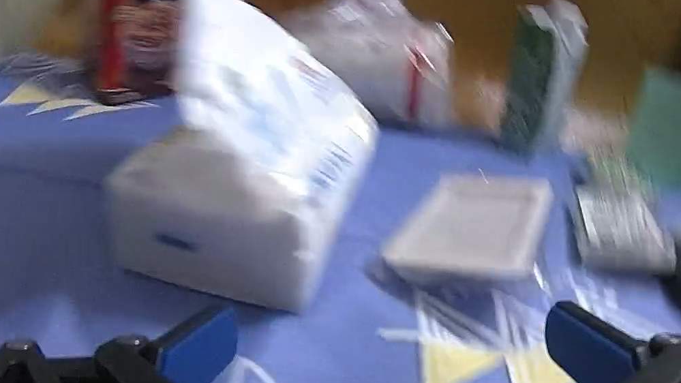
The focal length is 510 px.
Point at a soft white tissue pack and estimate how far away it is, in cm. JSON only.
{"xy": [243, 185], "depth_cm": 16.8}
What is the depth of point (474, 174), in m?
0.354
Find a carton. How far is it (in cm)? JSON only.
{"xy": [546, 76], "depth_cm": 39.3}
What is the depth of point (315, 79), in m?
0.253
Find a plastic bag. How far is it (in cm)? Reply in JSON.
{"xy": [378, 56], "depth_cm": 39.1}
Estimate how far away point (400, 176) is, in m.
0.323
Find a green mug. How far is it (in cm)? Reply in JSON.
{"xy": [671, 129], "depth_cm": 40.9}
